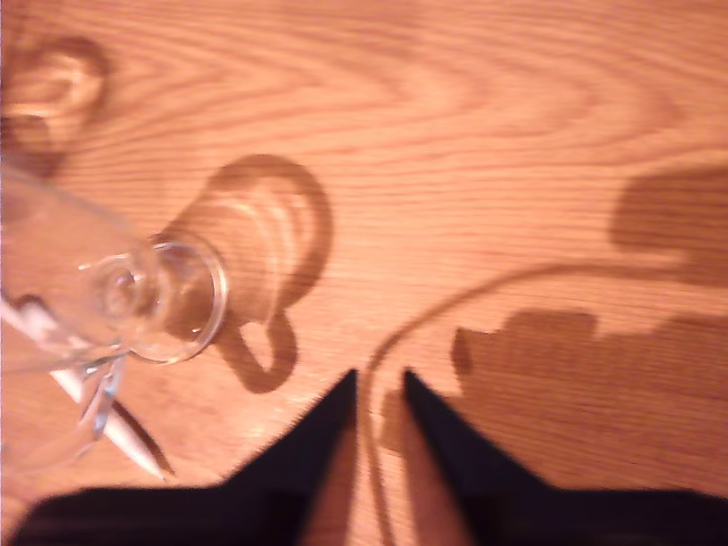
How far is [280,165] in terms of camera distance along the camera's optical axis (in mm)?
216

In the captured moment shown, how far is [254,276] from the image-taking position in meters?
0.211

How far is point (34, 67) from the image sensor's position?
0.257 metres

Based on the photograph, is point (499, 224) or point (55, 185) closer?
point (499, 224)

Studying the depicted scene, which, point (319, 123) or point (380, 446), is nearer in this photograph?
point (380, 446)

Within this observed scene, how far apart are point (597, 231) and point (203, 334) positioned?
15.6 centimetres

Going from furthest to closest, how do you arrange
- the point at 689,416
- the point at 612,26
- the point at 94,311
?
1. the point at 94,311
2. the point at 612,26
3. the point at 689,416

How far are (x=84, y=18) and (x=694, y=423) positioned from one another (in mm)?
311

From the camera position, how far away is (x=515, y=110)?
7.65 inches

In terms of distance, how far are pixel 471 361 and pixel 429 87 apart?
10.8 centimetres

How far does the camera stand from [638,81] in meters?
0.185

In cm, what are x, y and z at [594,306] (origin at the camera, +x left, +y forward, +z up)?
(-7.6, 17.7, -1.1)

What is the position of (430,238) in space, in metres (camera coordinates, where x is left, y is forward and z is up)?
(-0.023, 0.195, 0.013)

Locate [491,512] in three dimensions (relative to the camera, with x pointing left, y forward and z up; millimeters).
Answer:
(-15, 62, -29)

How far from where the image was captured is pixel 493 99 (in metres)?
0.197

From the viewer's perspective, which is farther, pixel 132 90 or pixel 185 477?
pixel 132 90

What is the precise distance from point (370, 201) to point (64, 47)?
0.586ft

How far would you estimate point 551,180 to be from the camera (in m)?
0.187

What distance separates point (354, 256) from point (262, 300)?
0.042 metres

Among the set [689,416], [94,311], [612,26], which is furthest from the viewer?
[94,311]

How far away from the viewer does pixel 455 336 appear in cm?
18.7

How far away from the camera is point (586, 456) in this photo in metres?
0.172

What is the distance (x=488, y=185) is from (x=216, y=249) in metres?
0.113
